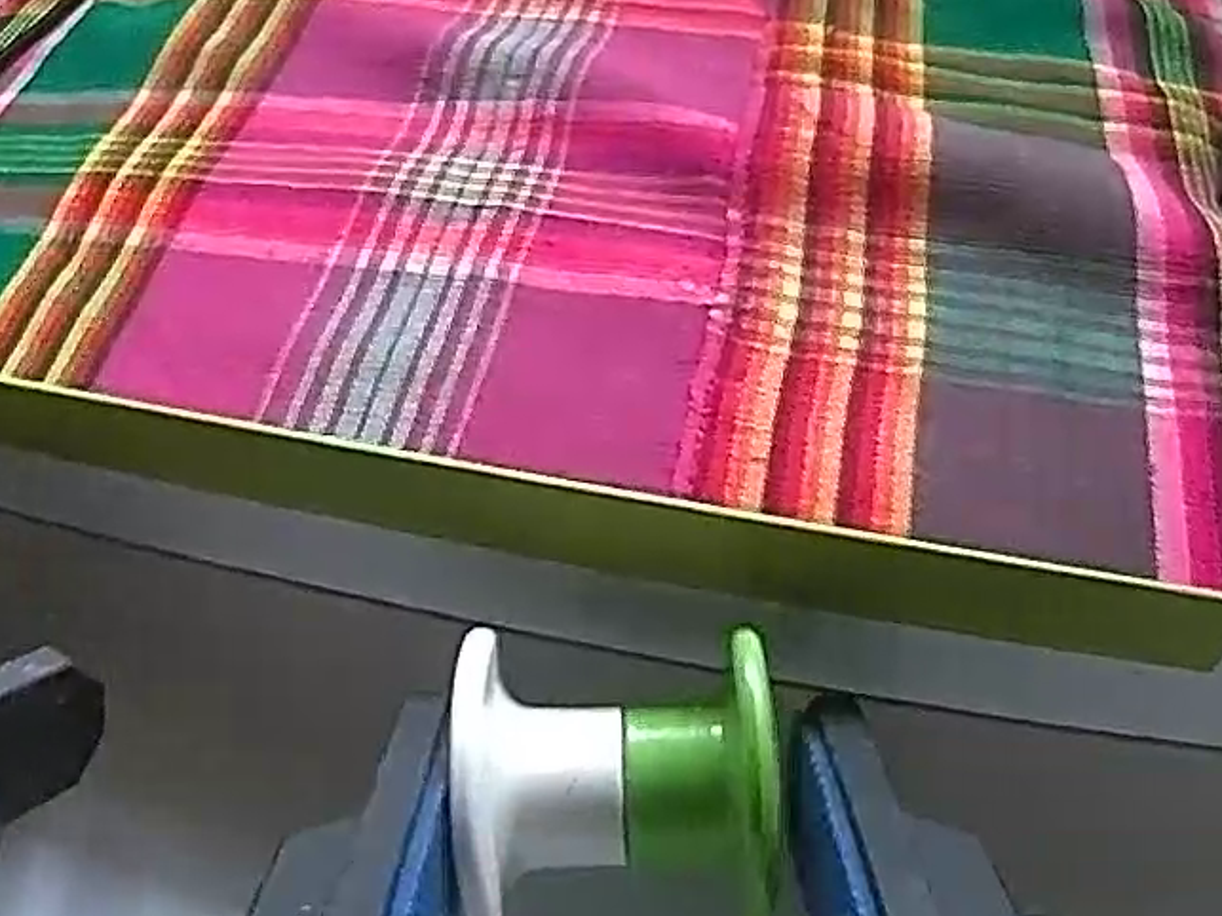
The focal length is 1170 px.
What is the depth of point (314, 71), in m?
0.224
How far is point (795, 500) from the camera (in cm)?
15.9
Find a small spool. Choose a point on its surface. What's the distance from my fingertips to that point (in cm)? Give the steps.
Where the fingertips would meet: at (627, 758), depth ~ 12.9 cm
Small spool: at (548, 787), depth ~ 10.7 cm
Ahead = object depth - fingertip depth = 10.7 - 12.9 = -2.2 cm
Right of the fingertips ~ -0.8 cm
Down from the fingertips ~ -0.3 cm
Distance = sqrt(ahead**2 + right**2 + down**2) = sqrt((-2.2)**2 + (-0.8)**2 + (-0.3)**2) = 2.4 cm
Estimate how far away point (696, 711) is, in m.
0.112
